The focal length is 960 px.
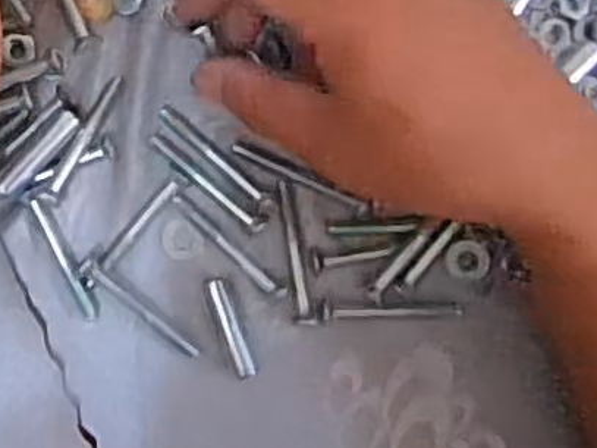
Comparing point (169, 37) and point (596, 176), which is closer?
point (596, 176)

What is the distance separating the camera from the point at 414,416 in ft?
1.267

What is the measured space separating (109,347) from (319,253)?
88 millimetres

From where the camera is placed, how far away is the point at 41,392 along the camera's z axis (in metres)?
0.362

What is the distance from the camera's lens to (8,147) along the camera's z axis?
35.5 cm

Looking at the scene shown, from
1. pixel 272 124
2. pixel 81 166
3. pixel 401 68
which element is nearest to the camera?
pixel 401 68

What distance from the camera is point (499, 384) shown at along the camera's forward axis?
392mm

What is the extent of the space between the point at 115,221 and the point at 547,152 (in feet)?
0.535

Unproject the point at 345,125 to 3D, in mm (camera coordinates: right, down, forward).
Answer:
(15, -32, 315)

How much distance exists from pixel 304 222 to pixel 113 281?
7.7 cm

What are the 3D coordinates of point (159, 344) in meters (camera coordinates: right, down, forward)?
(-0.054, 0.046, 0.369)

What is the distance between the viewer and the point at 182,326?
37.0cm

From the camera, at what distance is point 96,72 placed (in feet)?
1.199

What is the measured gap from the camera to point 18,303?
0.360m

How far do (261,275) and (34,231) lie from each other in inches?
3.47

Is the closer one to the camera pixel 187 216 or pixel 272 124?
pixel 272 124

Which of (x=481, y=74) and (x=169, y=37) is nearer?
(x=481, y=74)

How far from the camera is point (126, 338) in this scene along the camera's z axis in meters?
0.366

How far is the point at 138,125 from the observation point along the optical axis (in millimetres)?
367

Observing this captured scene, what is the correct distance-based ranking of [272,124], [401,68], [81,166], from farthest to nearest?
1. [81,166]
2. [272,124]
3. [401,68]

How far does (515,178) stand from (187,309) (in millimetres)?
137

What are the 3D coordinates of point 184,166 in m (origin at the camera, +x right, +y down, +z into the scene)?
(-0.044, -0.022, 0.366)

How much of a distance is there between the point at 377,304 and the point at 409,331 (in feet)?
0.059
